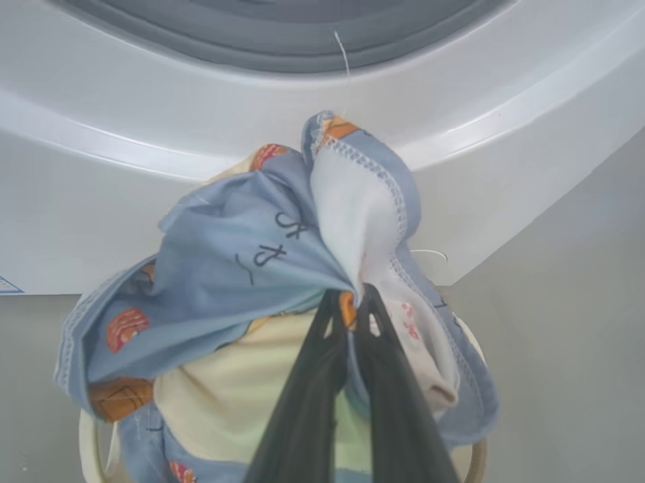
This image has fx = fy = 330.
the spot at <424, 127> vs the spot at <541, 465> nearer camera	spot at <424, 127>
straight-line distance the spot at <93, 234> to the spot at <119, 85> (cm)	12.6
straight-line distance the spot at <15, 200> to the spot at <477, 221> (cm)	35.8
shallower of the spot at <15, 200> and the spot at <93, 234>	spot at <15, 200>
